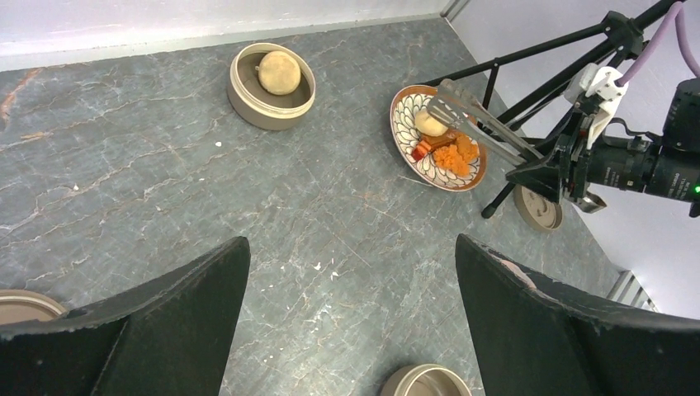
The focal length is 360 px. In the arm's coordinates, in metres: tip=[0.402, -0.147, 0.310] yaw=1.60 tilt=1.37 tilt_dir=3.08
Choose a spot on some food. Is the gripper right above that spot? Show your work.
Food: at (278, 68)
Going straight down, the gripper lands at: (242, 327)
Offset right in the picture ≈ -0.006 m (as if seen from straight overhead; perspective puts the point's pixel right of the landing spot)
Offset up in the picture ≈ 0.329 m
Picture right, in the arm's axes = (cos(yaw), sin(yaw)) = (cos(1.60), sin(1.60)) = (-0.029, 1.000)
Picture up, in the arm's axes = (-sin(yaw), cos(yaw)) = (-1.000, -0.029)
Move = offset right × picture right + offset up × picture up = -0.006 × (-0.029, 1.000) + 0.329 × (-1.000, -0.029) = (-0.329, -0.016) m
Target = tip + move = (0.402, -0.147) + (-0.329, -0.016) = (0.073, -0.163) m
Distance to move = √((-0.329)² + (-0.016)²) = 0.329 m
Lined up (within 0.02 m)? 0.329 ≥ 0.02, so no
